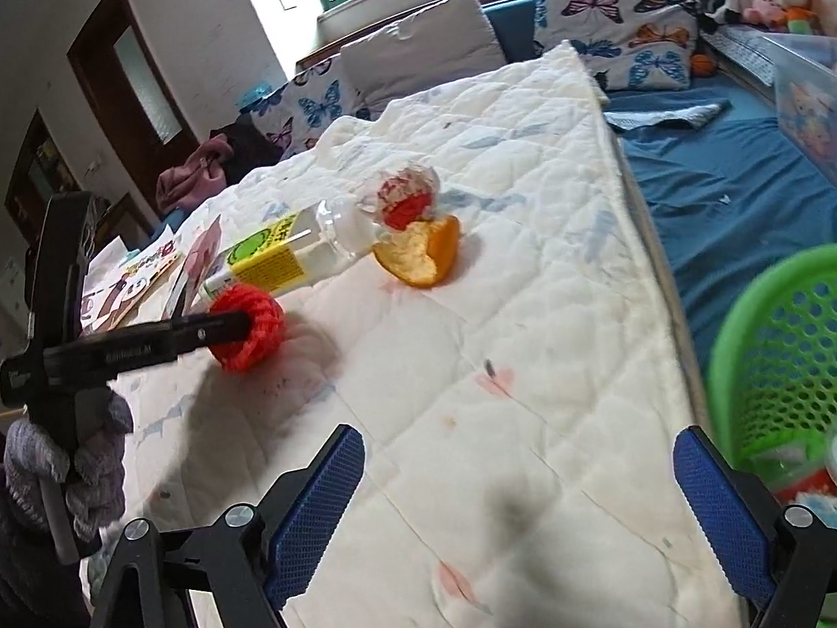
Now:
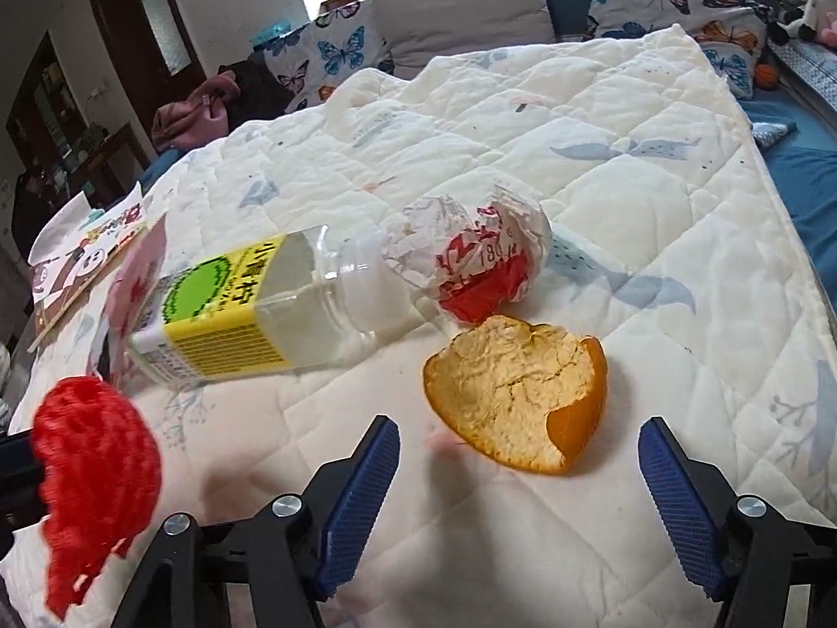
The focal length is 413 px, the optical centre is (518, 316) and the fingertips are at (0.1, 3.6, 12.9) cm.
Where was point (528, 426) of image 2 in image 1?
[422, 260]
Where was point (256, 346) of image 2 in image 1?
[289, 265]
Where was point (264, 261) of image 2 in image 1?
[291, 222]
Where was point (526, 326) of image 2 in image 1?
[426, 224]
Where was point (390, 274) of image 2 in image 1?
[359, 212]
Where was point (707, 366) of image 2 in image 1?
[528, 228]
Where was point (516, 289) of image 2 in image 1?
[422, 210]
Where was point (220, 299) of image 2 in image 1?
[266, 243]
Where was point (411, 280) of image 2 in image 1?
[368, 211]
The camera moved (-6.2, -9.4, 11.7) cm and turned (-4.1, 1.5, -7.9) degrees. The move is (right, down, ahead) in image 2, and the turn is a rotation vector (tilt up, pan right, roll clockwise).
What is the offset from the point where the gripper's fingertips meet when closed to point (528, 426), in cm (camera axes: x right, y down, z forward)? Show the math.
In image 1: (422, 260)
Lens distortion: small
Corrected for the turn = (422, 260) rotated by (4.1, -1.5, 7.9) degrees = (420, 215)
Parallax in y = 215 - 426 = -211 px
Pixels from centre = 215 - 316 = -101 px
Depth = (focal length * move down - pixels from centre * move ahead) / parallax = (413 * (-9.4) - (-101) * 11.7) / (-211) = (-3882.2 - (-1181.7)) / (-211) = -2700.5 / (-211) = 12.8 cm
Right of the camera = (x - centre x) * depth / focal length = (528 - 518) * 12.8 / 413 = 0.3 cm
Down from the camera = (y - centre y) * depth / focal length = (426 - 316) * 12.8 / 413 = 3.4 cm
From the fingertips = (right, down, depth) - fingertips = (0.3, 3.4, 12.8) - (0.1, 3.6, 12.9) = (0.2, -0.2, -0.1) cm
Is that point where the fingertips would close? yes
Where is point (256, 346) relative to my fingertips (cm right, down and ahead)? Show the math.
In image 1: (289, 265)
Lens distortion: too large to triangulate
Estimated depth ~ 14.8 cm
Right of the camera ~ -11.0 cm
Down from the camera ~ 1.3 cm
From the fingertips = (right, down, depth) - fingertips = (-11.0, 1.3, 14.8) - (0.1, 3.6, 12.9) = (-11.1, -2.3, 1.9) cm
Is that point where the fingertips would close? no
